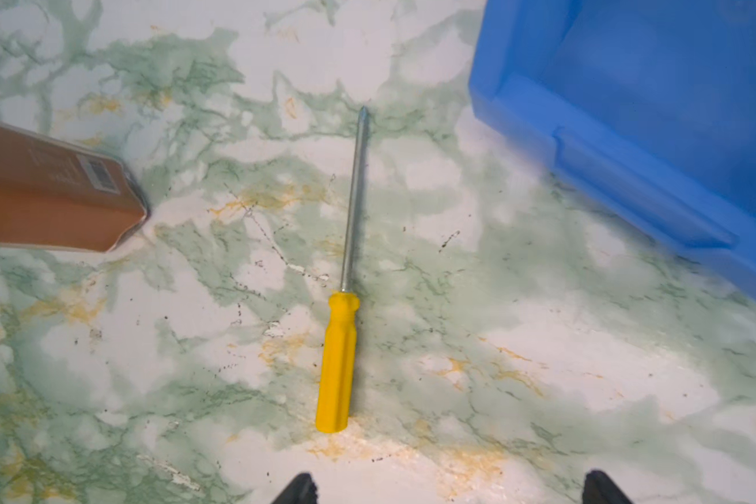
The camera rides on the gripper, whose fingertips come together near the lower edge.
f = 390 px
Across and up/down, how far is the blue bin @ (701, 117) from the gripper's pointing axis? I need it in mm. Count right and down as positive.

[130, -69]

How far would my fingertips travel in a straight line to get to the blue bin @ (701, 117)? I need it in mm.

206

